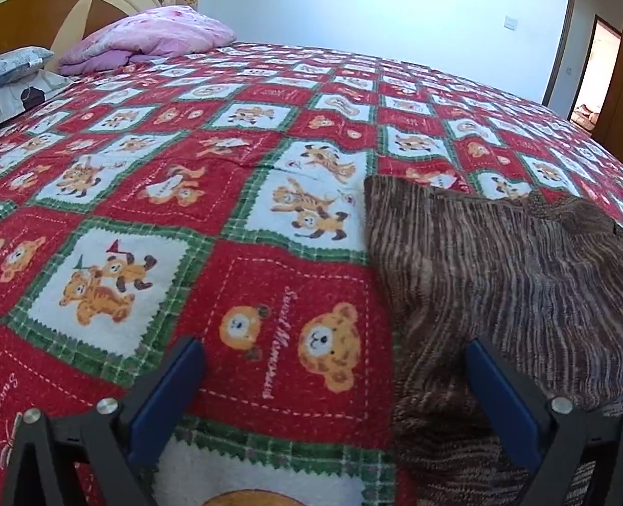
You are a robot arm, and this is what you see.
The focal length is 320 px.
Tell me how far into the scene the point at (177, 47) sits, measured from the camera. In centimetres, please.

~70.9 cm

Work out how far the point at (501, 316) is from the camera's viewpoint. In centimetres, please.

~12.1 cm

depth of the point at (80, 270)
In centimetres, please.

~13.1 cm

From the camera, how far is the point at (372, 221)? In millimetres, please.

~180 mm

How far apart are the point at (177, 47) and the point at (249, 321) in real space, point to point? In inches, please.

~36.7 in

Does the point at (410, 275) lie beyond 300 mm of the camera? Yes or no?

no

